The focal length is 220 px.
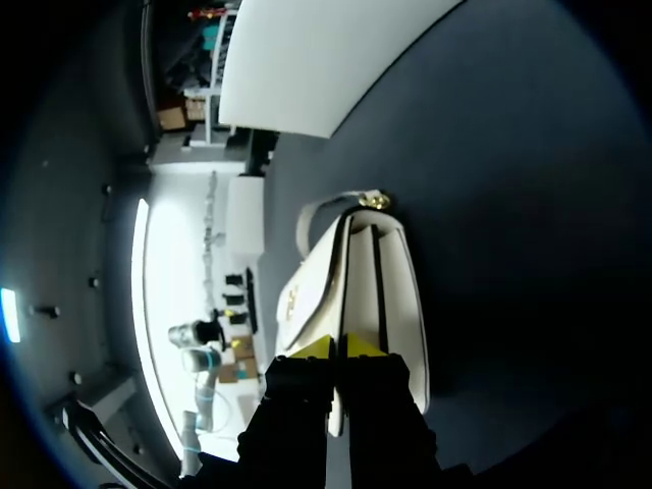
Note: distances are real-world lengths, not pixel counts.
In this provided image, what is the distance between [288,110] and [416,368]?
0.263 metres

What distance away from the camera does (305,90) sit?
173 mm

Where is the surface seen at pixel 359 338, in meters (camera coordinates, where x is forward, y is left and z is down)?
(0.103, -0.011, 0.043)

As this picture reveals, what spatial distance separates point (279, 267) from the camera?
0.527 meters

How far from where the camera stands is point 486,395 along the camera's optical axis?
79mm

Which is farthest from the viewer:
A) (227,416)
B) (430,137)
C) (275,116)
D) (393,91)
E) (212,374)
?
(227,416)

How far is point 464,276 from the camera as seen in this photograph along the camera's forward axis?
0.106m

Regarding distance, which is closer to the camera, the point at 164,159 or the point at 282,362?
the point at 282,362

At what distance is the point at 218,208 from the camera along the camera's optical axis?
3.070m

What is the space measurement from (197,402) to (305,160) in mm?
1034

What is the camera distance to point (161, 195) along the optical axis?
2576 mm

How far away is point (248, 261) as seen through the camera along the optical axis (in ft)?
2.977

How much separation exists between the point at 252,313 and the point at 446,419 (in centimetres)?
215.6

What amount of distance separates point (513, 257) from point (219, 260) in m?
3.204

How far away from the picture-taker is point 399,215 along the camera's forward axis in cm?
15.3

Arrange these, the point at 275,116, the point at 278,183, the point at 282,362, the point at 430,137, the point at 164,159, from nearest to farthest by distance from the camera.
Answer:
the point at 282,362, the point at 430,137, the point at 275,116, the point at 278,183, the point at 164,159

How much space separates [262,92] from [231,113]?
44 mm

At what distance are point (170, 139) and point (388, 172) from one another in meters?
4.295

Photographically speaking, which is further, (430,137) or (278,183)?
(278,183)

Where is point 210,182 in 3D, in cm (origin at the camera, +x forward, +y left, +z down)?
(219.7, 152.6, -84.8)

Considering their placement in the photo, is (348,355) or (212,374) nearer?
(348,355)

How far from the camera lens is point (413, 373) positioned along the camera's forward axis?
0.105 m

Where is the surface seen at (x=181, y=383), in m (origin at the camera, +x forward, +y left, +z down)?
(2.164, 2.319, 1.959)
